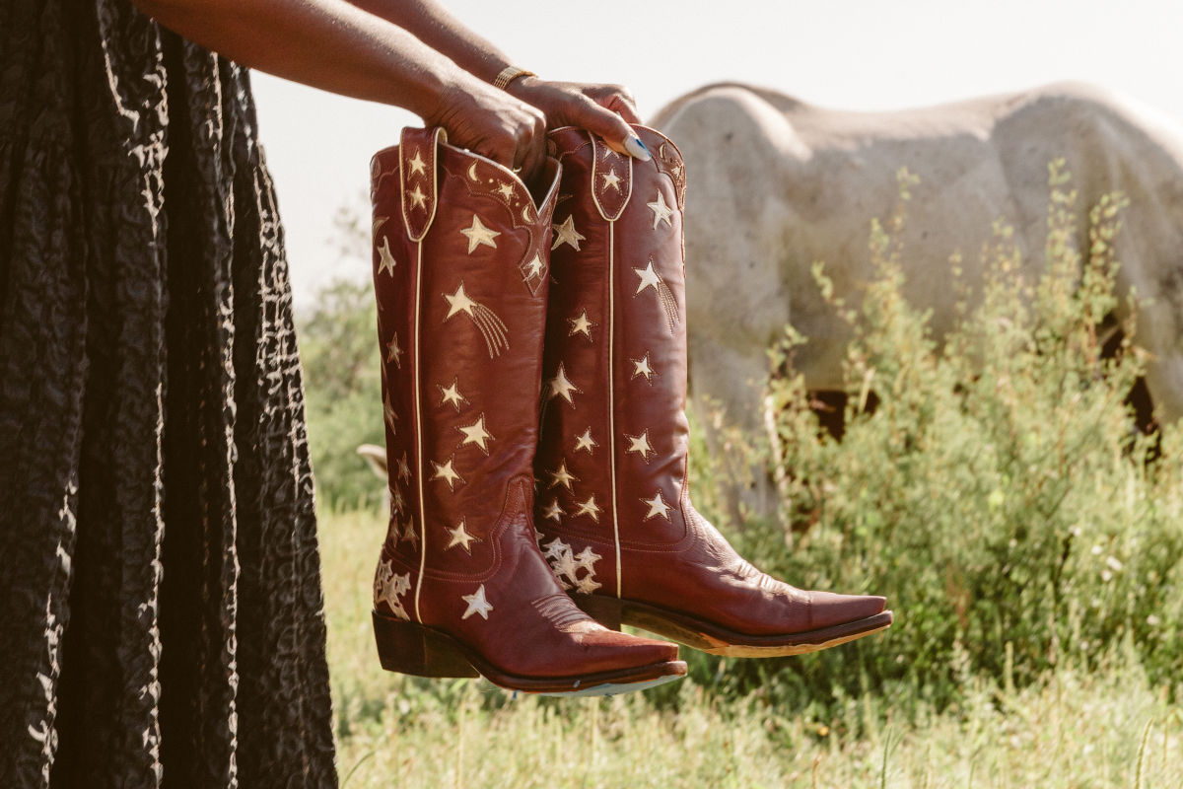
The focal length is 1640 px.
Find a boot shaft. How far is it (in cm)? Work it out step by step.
Pixel: (614, 362)
Opposite edges: (607, 589), (643, 128)
Size in the image = sqrt((643 - 607)^2 + (589 - 128)^2) = 462 px
Real size ≈ 37.1 cm
Distance from the camera = focal length * real size / size in the image = 1640 * 37.1 / 462 = 131.7 cm
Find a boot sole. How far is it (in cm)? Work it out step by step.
Pixel: (723, 635)
Opposite edges: (572, 598), (886, 628)
Size in the image = sqrt((886 - 572)^2 + (628 - 598)^2) = 315 px
Real size ≈ 24.9 cm
Distance from the camera = focal length * real size / size in the image = 1640 * 24.9 / 315 = 129.6 cm
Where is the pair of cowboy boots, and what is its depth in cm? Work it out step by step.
Pixel: (598, 440)
Opposite edges: (438, 132), (622, 686)
Size in the image = sqrt((622 - 438)^2 + (686 - 132)^2) = 584 px
Real size ≈ 45.1 cm
Distance from the camera = focal length * real size / size in the image = 1640 * 45.1 / 584 = 126.7 cm
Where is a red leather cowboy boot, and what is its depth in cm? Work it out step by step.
Pixel: (475, 437)
Opposite edges: (428, 134), (509, 687)
Size in the image = sqrt((509 - 428)^2 + (687 - 134)^2) = 559 px
Real size ≈ 42.2 cm
Distance from the camera = focal length * real size / size in the image = 1640 * 42.2 / 559 = 123.8 cm
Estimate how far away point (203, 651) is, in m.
1.114
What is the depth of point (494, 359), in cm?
123.7
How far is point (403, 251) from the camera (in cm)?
124.8
